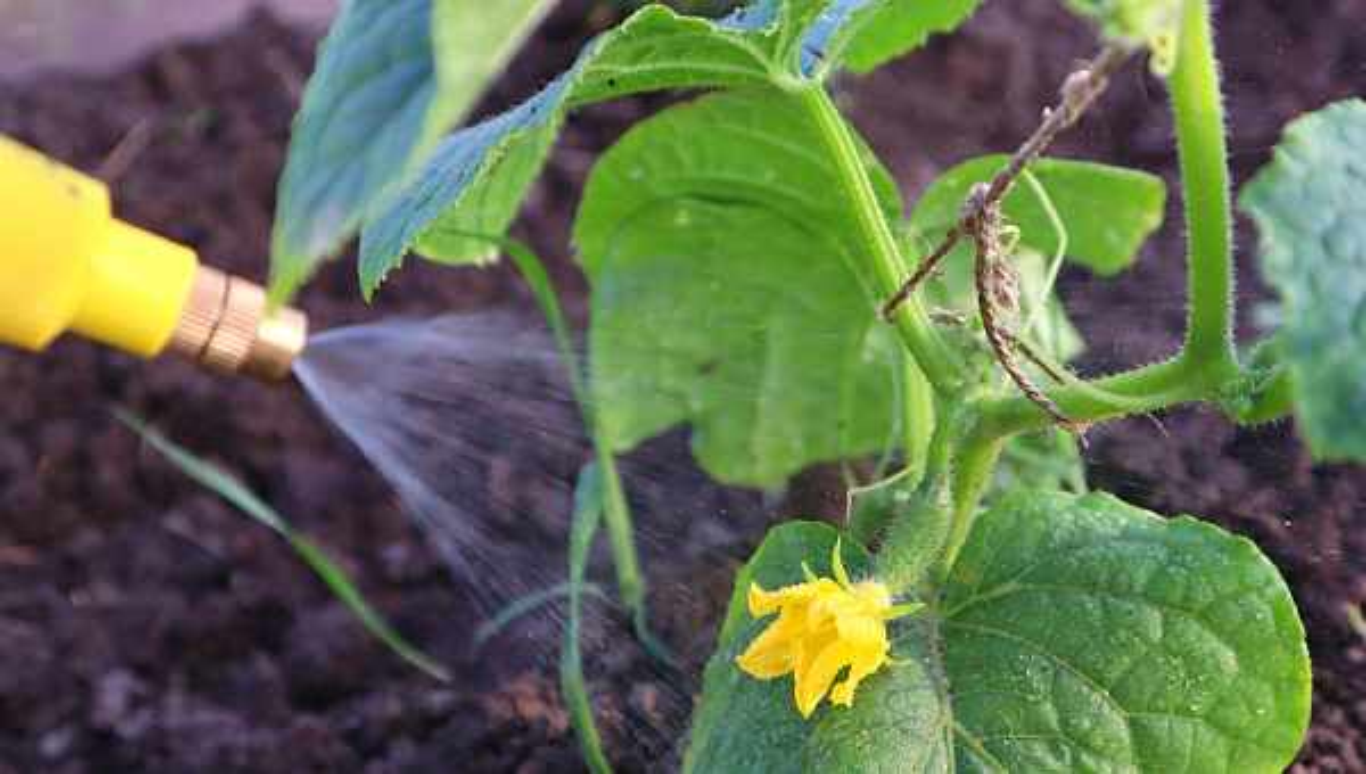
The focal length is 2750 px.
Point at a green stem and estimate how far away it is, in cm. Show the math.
Position in the image: (879, 242)
Endpoints: (811, 87), (948, 392)
Span in the image = √((948 - 811)² + (392 - 87)²) = 334 px
Real span ≈ 6.0 cm
Distance = focal length · real span / span in the image = 2750 · 6.0 / 334 = 49.4 cm
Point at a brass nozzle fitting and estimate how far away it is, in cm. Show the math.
Position in the image: (237, 328)
Endpoints: (185, 306), (301, 351)
Span in the image = √((301 - 185)² + (351 - 306)²) = 124 px
Real span ≈ 2.6 cm
Distance = focal length · real span / span in the image = 2750 · 2.6 / 124 = 57.7 cm
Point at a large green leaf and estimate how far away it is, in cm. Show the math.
Position in the image: (734, 292)
Endpoints: (679, 110), (788, 474)
Span in the image = √((788 - 679)² + (474 - 110)²) = 380 px
Real span ≈ 8.0 cm
Distance = focal length · real span / span in the image = 2750 · 8.0 / 380 = 57.9 cm
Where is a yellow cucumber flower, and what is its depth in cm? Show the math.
Position in the image: (823, 633)
Endpoints: (741, 668), (916, 604)
Span in the image = √((916 - 741)² + (668 - 604)²) = 186 px
Real span ≈ 3.0 cm
Distance = focal length · real span / span in the image = 2750 · 3.0 / 186 = 44.4 cm
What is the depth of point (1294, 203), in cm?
40.6
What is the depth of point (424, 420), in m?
0.677
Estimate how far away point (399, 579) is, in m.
0.668
